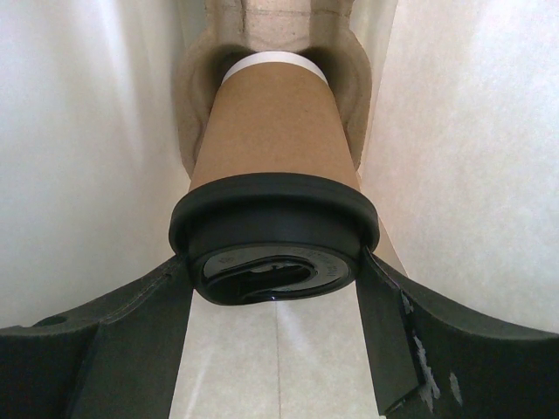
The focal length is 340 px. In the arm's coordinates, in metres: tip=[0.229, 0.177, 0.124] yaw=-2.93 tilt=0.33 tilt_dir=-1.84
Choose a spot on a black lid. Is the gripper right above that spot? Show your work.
Black lid: pixel (272, 231)
Where the gripper would land: (276, 257)
Gap right in the image ≈ -0.004 m
Gap up in the image ≈ 0.028 m
Image right, in the arm's axes = (cos(yaw), sin(yaw)) = (cos(-2.93), sin(-2.93)) = (-0.978, -0.210)
Image up, in the arm's axes = (-sin(yaw), cos(yaw)) = (0.210, -0.978)
Move = gap right · image right + gap up · image up = -0.004 · (-0.978, -0.210) + 0.028 · (0.210, -0.978) = (0.010, -0.027) m
Target = tip + move = (0.229, 0.177) + (0.010, -0.027) = (0.239, 0.150) m
Length of the move = √(0.010² + (-0.027)²) = 0.029 m
Lined up (within 0.02 m)? 0.029 ≥ 0.02, so no
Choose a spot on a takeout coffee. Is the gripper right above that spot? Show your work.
Takeout coffee: pixel (271, 131)
Where the gripper would land: (276, 257)
Gap right in the image ≈ 0.002 m
Gap up in the image ≈ 0.046 m
Image right, in the arm's axes = (cos(yaw), sin(yaw)) = (cos(-2.93), sin(-2.93)) = (-0.978, -0.210)
Image up, in the arm's axes = (-sin(yaw), cos(yaw)) = (0.210, -0.978)
Move = gap right · image right + gap up · image up = 0.002 · (-0.978, -0.210) + 0.046 · (0.210, -0.978) = (0.008, -0.045) m
Target = tip + move = (0.229, 0.177) + (0.008, -0.045) = (0.237, 0.132) m
Length of the move = √(0.008² + (-0.045)²) = 0.046 m
Lined up (within 0.02 m)? 0.046 ≥ 0.02, so no
